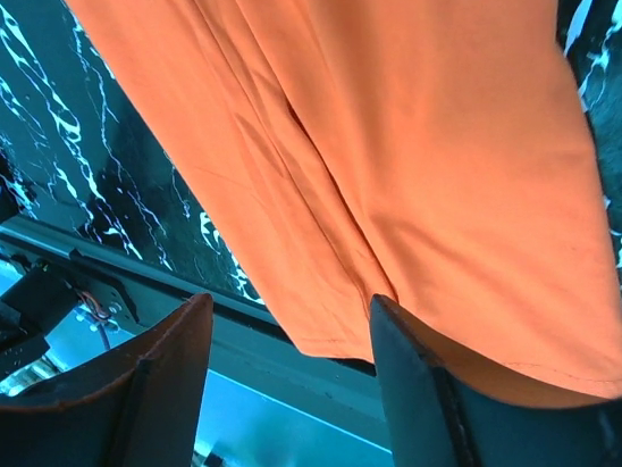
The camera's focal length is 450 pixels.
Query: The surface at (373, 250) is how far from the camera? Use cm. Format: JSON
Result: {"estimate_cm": 23.9}
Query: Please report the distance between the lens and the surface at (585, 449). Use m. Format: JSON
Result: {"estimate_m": 0.045}
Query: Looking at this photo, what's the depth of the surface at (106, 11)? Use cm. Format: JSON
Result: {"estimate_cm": 21.2}
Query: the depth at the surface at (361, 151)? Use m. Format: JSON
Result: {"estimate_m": 0.195}
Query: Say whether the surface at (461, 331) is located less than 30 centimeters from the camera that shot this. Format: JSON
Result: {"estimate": true}
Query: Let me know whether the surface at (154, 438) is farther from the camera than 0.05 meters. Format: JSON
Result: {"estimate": true}
